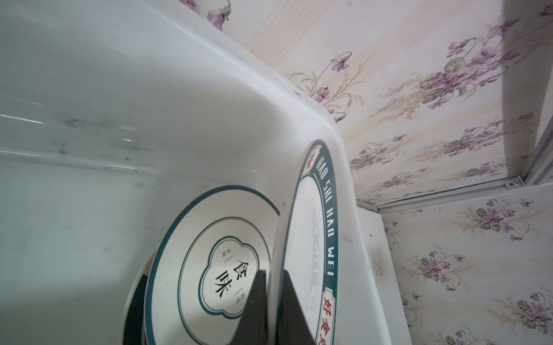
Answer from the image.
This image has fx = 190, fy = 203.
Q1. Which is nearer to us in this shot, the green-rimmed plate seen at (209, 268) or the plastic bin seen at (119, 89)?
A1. Closer: the plastic bin

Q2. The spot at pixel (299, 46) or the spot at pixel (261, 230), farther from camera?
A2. The spot at pixel (261, 230) is more distant.

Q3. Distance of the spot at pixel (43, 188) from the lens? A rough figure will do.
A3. Its depth is about 16 cm.

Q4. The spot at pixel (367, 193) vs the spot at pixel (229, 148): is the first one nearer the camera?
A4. no

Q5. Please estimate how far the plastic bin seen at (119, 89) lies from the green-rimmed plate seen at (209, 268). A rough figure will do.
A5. Around 17 cm, point to point.

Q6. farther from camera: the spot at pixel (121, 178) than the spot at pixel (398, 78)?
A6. no

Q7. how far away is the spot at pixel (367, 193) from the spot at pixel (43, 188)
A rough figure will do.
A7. Looks like 71 cm.

